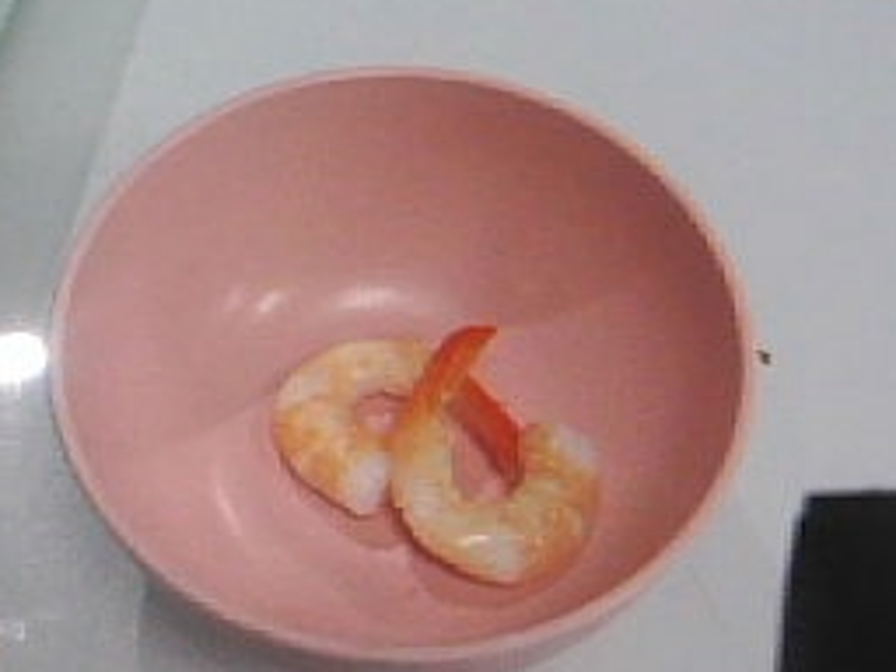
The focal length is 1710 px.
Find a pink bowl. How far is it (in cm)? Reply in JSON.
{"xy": [351, 201], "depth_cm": 37.5}
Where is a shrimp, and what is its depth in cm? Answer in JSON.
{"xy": [523, 533], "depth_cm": 34.5}
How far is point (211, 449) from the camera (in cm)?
35.9
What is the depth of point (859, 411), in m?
0.38
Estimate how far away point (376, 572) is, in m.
0.35
